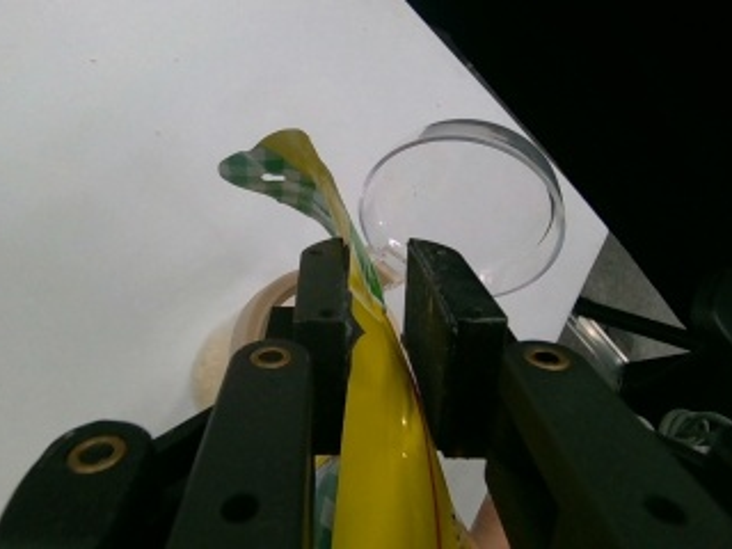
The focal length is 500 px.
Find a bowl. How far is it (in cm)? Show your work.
Position in the image: (465, 207)
Endpoints: (359, 197), (564, 214)
Size in the image = √((564 - 359)² + (214 - 197)²) = 206 px
Real size ≈ 7.6 cm
Depth = focal length × real size / size in the image = 500 × 7.6 / 206 = 18.4 cm
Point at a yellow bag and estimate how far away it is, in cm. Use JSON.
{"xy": [380, 456], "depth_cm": 7.7}
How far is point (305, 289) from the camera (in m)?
0.090
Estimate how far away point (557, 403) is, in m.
0.064
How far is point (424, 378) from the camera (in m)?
0.089
